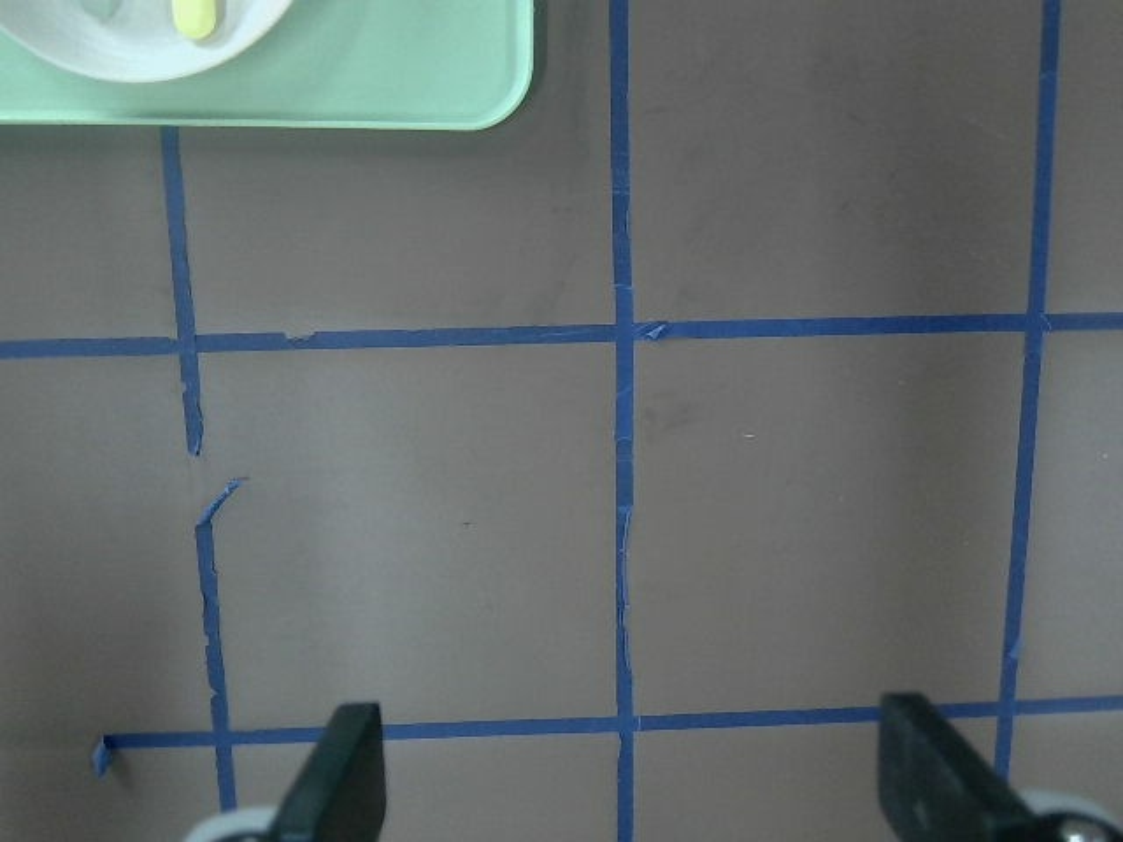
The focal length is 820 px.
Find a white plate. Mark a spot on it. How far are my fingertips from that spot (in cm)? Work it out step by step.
Where the fingertips would meet: pixel (625, 717), depth ≈ 16.0 cm
White plate: pixel (134, 44), depth ≈ 42.4 cm
Forward = object depth − fingertip depth = 42.4 − 16.0 = 26.4 cm
Right of the fingertips ≈ -23.7 cm
Down from the fingertips ≈ -25.6 cm
Distance = √(forward² + right² + down²) = √(26.4² + (-23.7)² + (-25.6)²) = 43.7 cm
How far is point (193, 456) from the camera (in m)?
0.47
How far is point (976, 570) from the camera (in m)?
0.49
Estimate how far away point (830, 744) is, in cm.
51.3
